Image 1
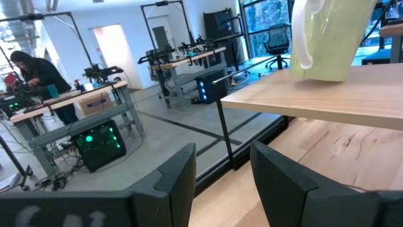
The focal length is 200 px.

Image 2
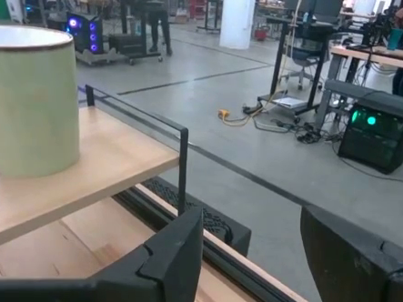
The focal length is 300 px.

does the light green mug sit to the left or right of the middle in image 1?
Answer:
right
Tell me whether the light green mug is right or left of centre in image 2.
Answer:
left
